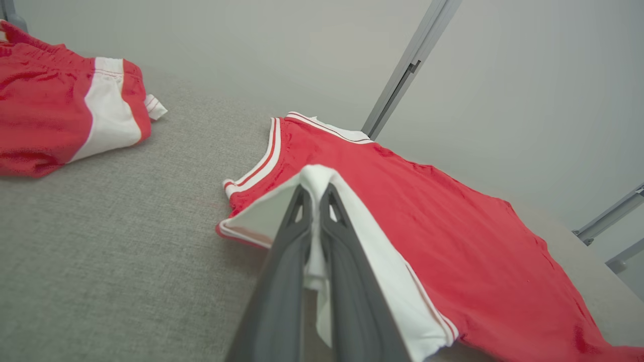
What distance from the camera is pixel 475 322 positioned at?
7.87 inches

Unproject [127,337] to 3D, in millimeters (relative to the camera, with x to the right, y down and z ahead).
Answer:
(-102, 85, 123)

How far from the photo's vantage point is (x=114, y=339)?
0.121 m

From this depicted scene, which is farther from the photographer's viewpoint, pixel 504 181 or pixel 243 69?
pixel 504 181

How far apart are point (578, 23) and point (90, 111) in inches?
38.85

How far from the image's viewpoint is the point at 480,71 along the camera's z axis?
0.659 meters

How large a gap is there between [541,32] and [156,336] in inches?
36.45

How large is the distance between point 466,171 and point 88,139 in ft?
3.147

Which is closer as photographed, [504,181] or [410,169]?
[410,169]

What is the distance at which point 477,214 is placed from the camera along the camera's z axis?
35.9cm

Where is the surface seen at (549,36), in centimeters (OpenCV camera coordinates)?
(59.1, -36.3, 60.2)

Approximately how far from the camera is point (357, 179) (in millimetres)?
307

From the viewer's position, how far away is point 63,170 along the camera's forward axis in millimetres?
174

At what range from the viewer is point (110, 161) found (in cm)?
19.6

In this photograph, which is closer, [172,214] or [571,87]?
[172,214]

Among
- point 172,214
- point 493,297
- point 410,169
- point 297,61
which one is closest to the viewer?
point 172,214

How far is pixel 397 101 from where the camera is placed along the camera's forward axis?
0.713 m

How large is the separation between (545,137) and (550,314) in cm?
75.1

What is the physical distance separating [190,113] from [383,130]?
0.597m

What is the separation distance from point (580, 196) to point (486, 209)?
3.043 feet

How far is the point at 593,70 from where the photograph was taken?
644 mm

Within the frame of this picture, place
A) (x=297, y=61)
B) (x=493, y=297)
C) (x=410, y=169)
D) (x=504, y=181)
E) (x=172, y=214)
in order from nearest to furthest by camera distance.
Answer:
(x=172, y=214) → (x=493, y=297) → (x=410, y=169) → (x=297, y=61) → (x=504, y=181)

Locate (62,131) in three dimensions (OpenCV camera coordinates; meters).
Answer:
(-0.183, -0.031, 0.165)
